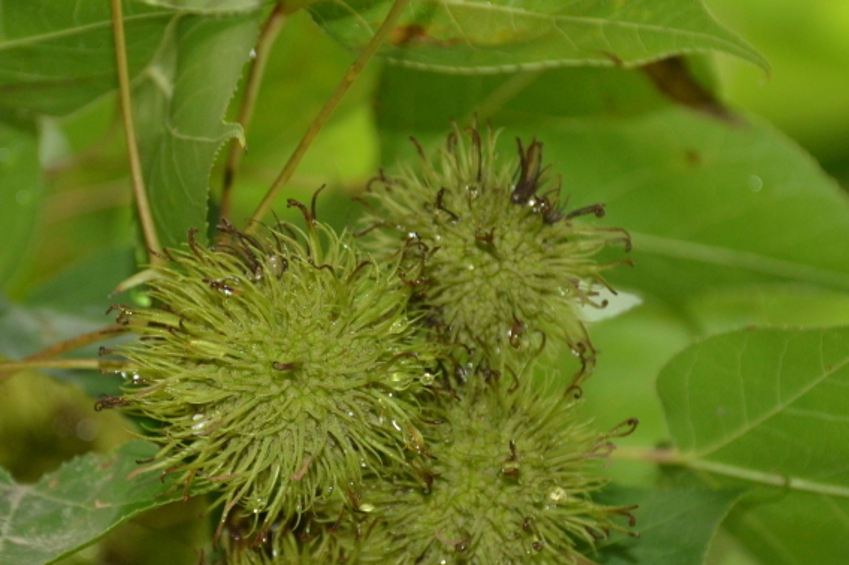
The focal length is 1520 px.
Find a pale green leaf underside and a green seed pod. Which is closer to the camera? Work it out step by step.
Pale green leaf underside: at (664, 180), depth ≈ 19.2 cm
Green seed pod: at (281, 371), depth ≈ 13.0 cm
Comparison: 13.0 < 19.2
Closer to the camera: green seed pod
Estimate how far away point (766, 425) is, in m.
0.163
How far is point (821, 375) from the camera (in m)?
0.158
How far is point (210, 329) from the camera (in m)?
0.134
